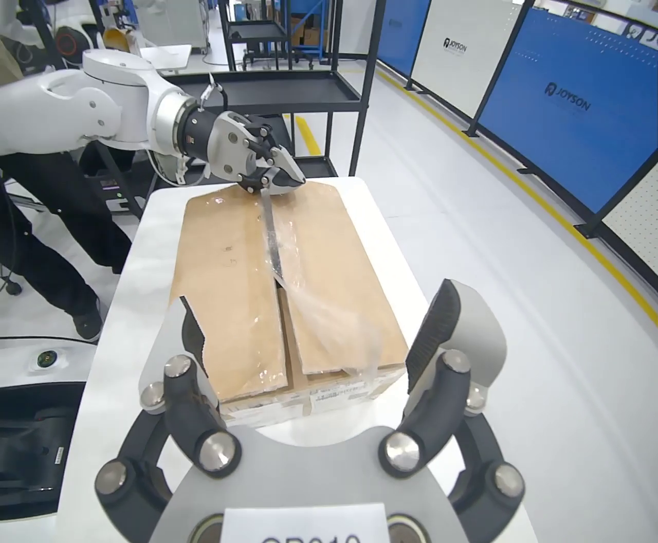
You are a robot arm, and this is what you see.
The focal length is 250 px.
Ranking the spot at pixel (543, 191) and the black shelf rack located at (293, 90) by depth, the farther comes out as the spot at pixel (543, 191).
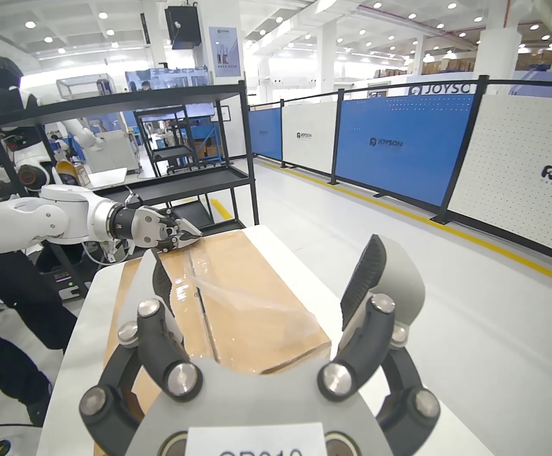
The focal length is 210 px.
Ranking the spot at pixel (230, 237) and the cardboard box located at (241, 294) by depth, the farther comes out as the spot at pixel (230, 237).
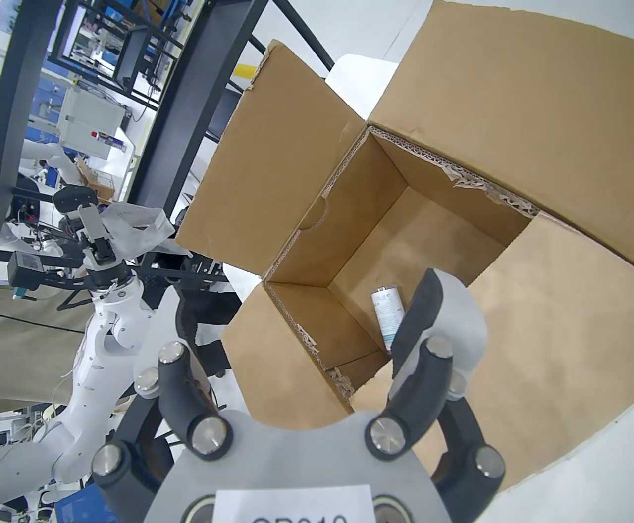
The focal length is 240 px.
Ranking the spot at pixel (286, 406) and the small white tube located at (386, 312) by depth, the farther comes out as the small white tube located at (386, 312).
